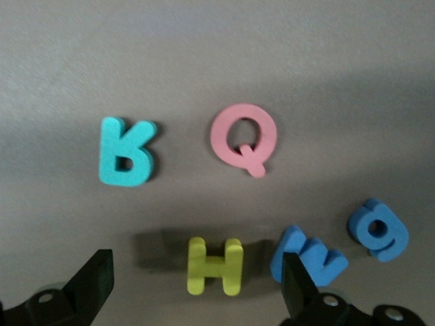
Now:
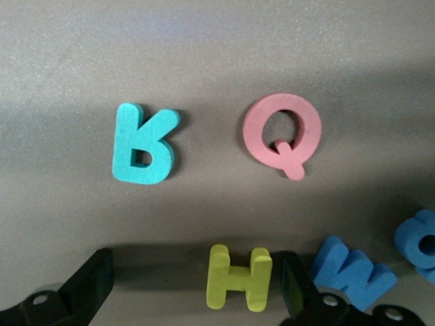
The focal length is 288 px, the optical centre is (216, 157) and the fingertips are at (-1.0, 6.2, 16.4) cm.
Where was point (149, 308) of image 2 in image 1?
[138, 297]
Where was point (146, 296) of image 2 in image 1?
[134, 286]
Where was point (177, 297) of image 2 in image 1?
[162, 286]
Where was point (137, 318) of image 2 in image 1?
[127, 307]
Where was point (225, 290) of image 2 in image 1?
[204, 277]
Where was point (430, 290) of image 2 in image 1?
[380, 268]
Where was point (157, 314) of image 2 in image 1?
[145, 302]
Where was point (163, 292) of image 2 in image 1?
[149, 282]
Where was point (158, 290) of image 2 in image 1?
[145, 280]
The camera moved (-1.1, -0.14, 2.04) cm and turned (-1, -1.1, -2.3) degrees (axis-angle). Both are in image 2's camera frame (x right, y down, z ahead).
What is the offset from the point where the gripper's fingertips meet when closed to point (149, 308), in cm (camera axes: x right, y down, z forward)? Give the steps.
Match in image 1: (138, 297)
Lens distortion: small
Corrected for the turn = (138, 297) rotated by (1, 1.1, 2.3) degrees = (139, 287)
Parallax in y = 287 − 308 = -21 px
Pixels from centre = 287 − 157 = 130 px
Depth = (focal length × move down − pixels from centre × move ahead) ÷ parallax = (288 × (-0.14) − 130 × 2.04) ÷ (-21) = (-40.32 − 265.2) ÷ (-21) = -305.52 ÷ (-21) = 14.5 cm
Right of the camera = (x − centre x) × depth ÷ focal length = (149 − 216) × 14.5 ÷ 288 = -3.4 cm
Down from the camera = (y − centre y) × depth ÷ focal length = (308 − 157) × 14.5 ÷ 288 = 7.6 cm
From the fingertips = (right, down, depth) − fingertips = (-3.4, 7.6, 14.5) − (-1.0, 6.2, 16.4) = (-2.4, 1.4, -1.9) cm
Would closing now pinch that exact spot? maybe
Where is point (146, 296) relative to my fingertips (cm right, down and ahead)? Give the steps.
Match in image 1: (134, 286)
Lens distortion: small
Corrected for the turn = (134, 286) rotated by (1, 1.1, 2.3) degrees = (136, 276)
Parallax in y = 276 − 296 = -20 px
Pixels from centre = 276 − 157 = 119 px
Depth = (focal length × move down − pixels from centre × move ahead) ÷ parallax = (288 × (-0.14) − 119 × 2.04) ÷ (-20) = (-40.32 − 242.76) ÷ (-20) = -283.08 ÷ (-20) = 14.2 cm
Right of the camera = (x − centre x) × depth ÷ focal length = (146 − 216) × 14.2 ÷ 288 = -3.5 cm
Down from the camera = (y − centre y) × depth ÷ focal length = (296 − 157) × 14.2 ÷ 288 = 6.9 cm
From the fingertips = (right, down, depth) − fingertips = (-3.5, 6.9, 14.2) − (-1.0, 6.2, 16.4) = (-2.5, 0.7, -2.2) cm
Would closing now pinch that exact spot? maybe
